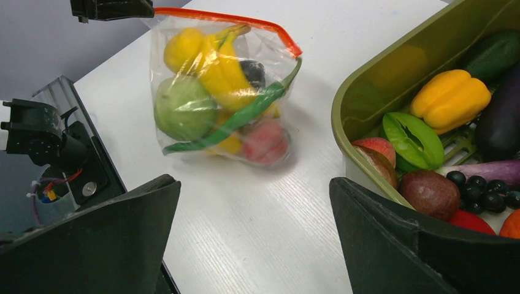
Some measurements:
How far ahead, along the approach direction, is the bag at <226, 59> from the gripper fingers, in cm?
23.3 centimeters.
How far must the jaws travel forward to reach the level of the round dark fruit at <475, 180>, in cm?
7.9 centimeters.
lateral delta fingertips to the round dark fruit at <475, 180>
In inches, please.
Right 9.8 inches.
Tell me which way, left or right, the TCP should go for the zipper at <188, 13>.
Left.
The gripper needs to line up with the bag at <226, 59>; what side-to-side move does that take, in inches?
Left 1.6 inches.
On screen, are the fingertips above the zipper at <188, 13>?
No.
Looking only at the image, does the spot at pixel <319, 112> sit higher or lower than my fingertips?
Higher.
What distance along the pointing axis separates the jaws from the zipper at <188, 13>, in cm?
32.0 centimeters.
